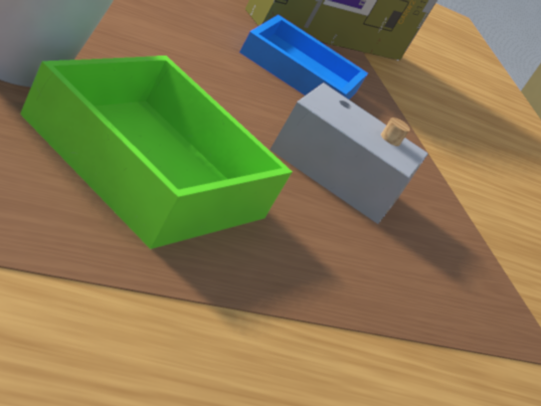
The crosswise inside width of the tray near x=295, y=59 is 1.9in.
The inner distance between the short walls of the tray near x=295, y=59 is 2.6in.
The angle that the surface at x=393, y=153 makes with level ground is 0 degrees.
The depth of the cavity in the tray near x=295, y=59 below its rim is 0.5in.
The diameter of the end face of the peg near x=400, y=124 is 0.5in.
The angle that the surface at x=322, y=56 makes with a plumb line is 0 degrees.
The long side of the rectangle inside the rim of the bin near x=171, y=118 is 3.6in.
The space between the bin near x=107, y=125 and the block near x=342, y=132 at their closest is 2.3in.
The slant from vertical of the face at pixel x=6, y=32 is 9 degrees.
